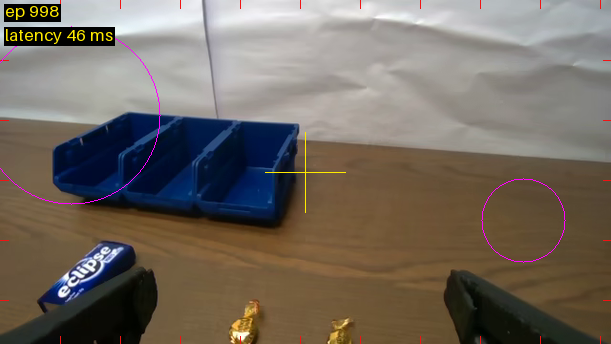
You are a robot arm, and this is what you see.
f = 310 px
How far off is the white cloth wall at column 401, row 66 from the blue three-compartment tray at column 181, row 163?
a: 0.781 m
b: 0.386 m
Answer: b: 0.386 m
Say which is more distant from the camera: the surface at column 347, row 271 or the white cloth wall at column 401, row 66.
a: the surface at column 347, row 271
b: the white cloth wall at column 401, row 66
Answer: b: the white cloth wall at column 401, row 66
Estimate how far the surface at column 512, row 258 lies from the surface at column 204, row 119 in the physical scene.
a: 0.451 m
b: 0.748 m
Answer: a: 0.451 m
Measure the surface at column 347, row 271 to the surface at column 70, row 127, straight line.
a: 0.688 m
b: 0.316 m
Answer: a: 0.688 m
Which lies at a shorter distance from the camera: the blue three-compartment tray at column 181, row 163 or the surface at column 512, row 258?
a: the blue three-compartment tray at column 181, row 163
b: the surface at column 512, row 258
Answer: b: the surface at column 512, row 258
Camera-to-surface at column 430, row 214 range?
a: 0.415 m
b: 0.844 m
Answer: a: 0.415 m
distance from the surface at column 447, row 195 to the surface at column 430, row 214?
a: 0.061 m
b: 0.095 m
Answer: a: 0.061 m
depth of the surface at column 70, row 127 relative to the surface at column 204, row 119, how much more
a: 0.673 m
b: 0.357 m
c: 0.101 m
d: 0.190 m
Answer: d: 0.190 m
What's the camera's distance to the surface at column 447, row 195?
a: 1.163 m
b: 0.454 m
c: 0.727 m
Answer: b: 0.454 m
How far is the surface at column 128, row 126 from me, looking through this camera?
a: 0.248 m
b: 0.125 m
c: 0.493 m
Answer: c: 0.493 m
